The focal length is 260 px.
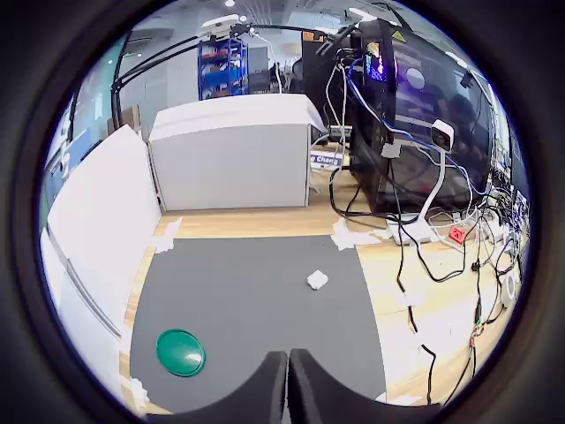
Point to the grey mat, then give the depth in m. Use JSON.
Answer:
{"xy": [257, 301], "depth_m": 0.361}

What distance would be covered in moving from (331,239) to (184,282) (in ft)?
0.919

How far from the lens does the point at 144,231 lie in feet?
1.456

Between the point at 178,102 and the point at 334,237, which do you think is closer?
the point at 334,237

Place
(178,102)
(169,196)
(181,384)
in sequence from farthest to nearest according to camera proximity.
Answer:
(178,102), (169,196), (181,384)

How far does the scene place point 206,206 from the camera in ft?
1.794

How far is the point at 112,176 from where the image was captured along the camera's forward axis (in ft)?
1.030

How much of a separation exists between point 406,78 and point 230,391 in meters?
0.594

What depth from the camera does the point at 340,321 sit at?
32.7 centimetres

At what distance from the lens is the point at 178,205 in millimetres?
540

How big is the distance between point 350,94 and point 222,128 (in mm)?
310

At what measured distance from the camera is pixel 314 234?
48.0 cm

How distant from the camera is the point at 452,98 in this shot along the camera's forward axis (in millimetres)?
330

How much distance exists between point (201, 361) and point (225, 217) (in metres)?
0.332

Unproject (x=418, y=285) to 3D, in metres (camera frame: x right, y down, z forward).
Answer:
(0.236, 0.118, 0.361)

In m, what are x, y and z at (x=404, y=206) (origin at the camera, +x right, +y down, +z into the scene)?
(0.279, -0.030, 0.522)

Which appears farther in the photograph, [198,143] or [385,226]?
[385,226]

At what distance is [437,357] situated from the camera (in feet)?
0.755
